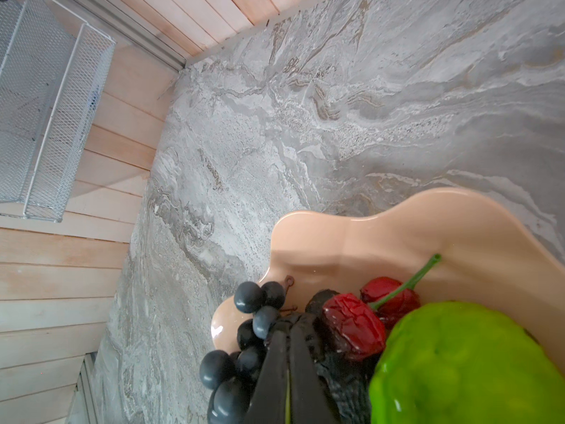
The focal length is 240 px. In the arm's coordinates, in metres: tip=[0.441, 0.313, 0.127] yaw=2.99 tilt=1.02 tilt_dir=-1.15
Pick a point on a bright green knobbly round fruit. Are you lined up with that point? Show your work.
Bright green knobbly round fruit: pixel (468, 363)
Where the gripper would land if it went straight down: (331, 331)
Error right in the picture ≈ 0.056 m
Error up in the picture ≈ -0.006 m
Picture right, in the arm's axes = (cos(yaw), sin(yaw)) = (cos(2.99), sin(2.99)) = (-0.989, 0.151)
Picture up, in the arm's axes = (-sin(yaw), cos(yaw)) = (-0.151, -0.989)
Move = error right · picture right + error up · picture up = 0.056 · (-0.989, 0.151) + (-0.006) · (-0.151, -0.989) = (-0.054, 0.014) m
Target = tip + move = (0.441, 0.313) + (-0.054, 0.014) = (0.387, 0.327) m
Length of the move = √((-0.054)² + 0.014²) = 0.056 m
Lined up (within 0.02 m)? 0.056 ≥ 0.02, so no
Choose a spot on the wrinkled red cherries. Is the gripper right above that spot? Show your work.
Wrinkled red cherries: pixel (352, 325)
Where the gripper would land if it went straight down: (331, 331)
Error right in the picture ≈ 0.011 m
Error up in the picture ≈ 0.003 m
Picture right, in the arm's axes = (cos(yaw), sin(yaw)) = (cos(2.99), sin(2.99)) = (-0.989, 0.151)
Picture up, in the arm's axes = (-sin(yaw), cos(yaw)) = (-0.151, -0.989)
Move = error right · picture right + error up · picture up = 0.011 · (-0.989, 0.151) + 0.003 · (-0.151, -0.989) = (-0.011, -0.001) m
Target = tip + move = (0.441, 0.313) + (-0.011, -0.001) = (0.430, 0.312) m
Length of the move = √((-0.011)² + (-0.001)²) = 0.011 m
Lined up (within 0.02 m)? 0.011 < 0.02, so yes
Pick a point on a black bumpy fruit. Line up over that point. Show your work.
Black bumpy fruit: pixel (345, 383)
Where the gripper would land if it went straight down: (331, 331)
Error right in the picture ≈ 0.002 m
Error up in the picture ≈ -0.024 m
Picture right, in the arm's axes = (cos(yaw), sin(yaw)) = (cos(2.99), sin(2.99)) = (-0.989, 0.151)
Picture up, in the arm's axes = (-sin(yaw), cos(yaw)) = (-0.151, -0.989)
Move = error right · picture right + error up · picture up = 0.002 · (-0.989, 0.151) + (-0.024) · (-0.151, -0.989) = (0.002, 0.024) m
Target = tip + move = (0.441, 0.313) + (0.002, 0.024) = (0.443, 0.337) m
Length of the move = √(0.002² + 0.024²) = 0.024 m
Lined up before moving (within 0.02 m)? 0.024 ≥ 0.02, so no
